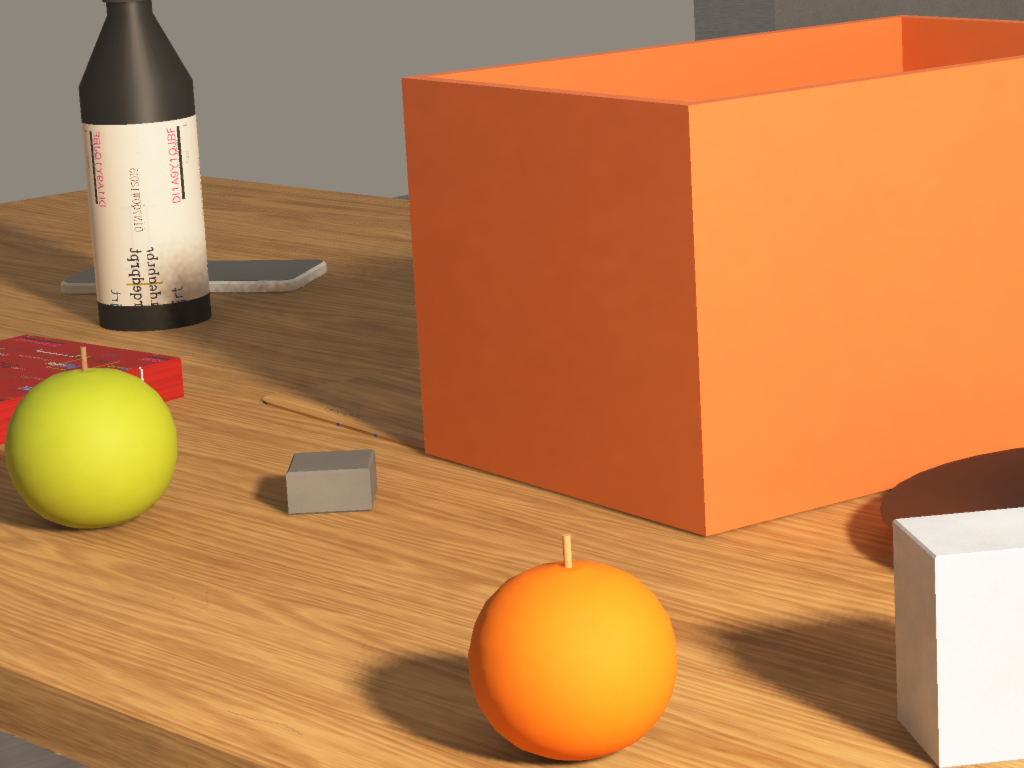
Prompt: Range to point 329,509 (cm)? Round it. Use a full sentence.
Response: The range from the camera to point 329,509 is 114 cm.

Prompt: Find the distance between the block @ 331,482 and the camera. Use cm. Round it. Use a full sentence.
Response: The depth of the block @ 331,482 is 114 cm.

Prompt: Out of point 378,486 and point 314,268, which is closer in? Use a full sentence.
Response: In this photo, of point 378,486 and point 314,268, the one closer to the camera is point 378,486.

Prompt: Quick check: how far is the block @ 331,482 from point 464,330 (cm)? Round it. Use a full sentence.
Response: The straight-line distance between the block @ 331,482 and point 464,330 is 10 cm.

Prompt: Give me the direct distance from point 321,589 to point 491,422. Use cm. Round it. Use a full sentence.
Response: The distance separating point 321,589 and point 491,422 is roughly 17 cm.

